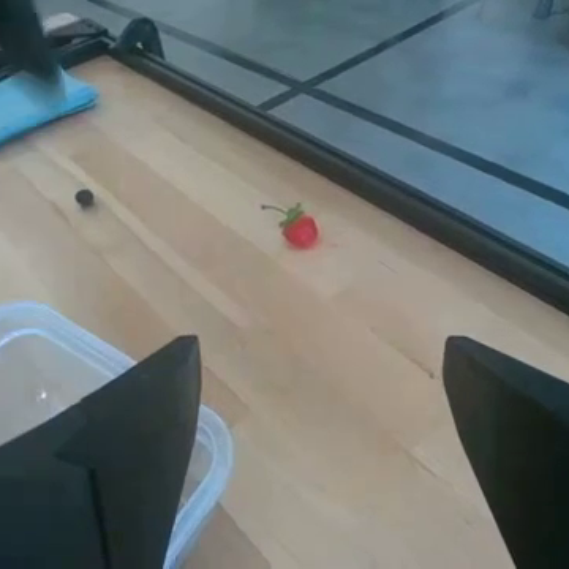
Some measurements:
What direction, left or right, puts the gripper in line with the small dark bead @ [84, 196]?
Left
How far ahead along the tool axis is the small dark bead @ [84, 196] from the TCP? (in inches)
Approximately 14.5 inches
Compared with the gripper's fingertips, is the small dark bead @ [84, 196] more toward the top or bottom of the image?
Top
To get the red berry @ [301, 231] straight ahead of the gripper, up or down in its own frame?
Down
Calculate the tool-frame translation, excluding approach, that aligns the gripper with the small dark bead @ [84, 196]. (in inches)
7.3 inches left, 1.3 inches down
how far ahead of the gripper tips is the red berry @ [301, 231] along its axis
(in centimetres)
Approximately 30.3 centimetres
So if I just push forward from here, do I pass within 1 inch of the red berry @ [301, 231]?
Nope
